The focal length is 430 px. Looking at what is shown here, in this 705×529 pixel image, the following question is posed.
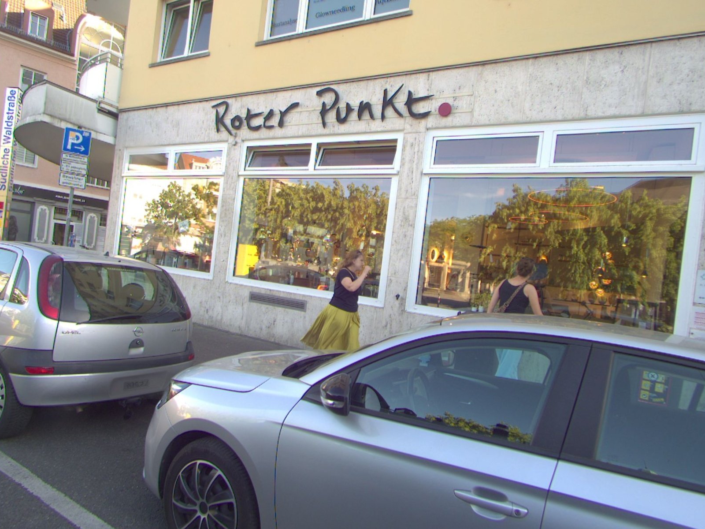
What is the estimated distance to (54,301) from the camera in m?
3.15

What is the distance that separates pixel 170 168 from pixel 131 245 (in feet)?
7.61

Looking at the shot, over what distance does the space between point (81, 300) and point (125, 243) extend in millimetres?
7309

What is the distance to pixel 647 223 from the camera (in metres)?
10.9

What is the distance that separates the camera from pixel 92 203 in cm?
2476

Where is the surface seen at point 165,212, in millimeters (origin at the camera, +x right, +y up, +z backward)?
(-4831, 1288, -10987)

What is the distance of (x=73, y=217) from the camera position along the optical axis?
80.7 ft

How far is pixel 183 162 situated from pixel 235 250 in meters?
4.60

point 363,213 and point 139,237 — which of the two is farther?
point 363,213

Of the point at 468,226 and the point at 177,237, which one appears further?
the point at 468,226

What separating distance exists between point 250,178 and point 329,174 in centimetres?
173

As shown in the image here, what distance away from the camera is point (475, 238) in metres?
11.4

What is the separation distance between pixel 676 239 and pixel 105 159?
13.0m

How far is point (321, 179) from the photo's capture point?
734cm

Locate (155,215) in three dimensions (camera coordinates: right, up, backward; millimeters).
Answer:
(-4991, 1201, -10770)

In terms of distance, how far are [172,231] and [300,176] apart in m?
5.36

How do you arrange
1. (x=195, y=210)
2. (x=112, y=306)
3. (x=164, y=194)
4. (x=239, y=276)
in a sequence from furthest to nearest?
(x=195, y=210) > (x=164, y=194) > (x=239, y=276) > (x=112, y=306)

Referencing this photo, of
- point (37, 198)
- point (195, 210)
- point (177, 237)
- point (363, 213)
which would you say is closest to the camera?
point (177, 237)

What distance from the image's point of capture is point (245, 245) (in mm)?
8430

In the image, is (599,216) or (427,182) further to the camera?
(599,216)

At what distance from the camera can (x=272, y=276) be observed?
29.4ft

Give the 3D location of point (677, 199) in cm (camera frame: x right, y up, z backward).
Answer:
(517, 99, -725)

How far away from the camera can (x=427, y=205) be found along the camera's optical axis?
647 centimetres
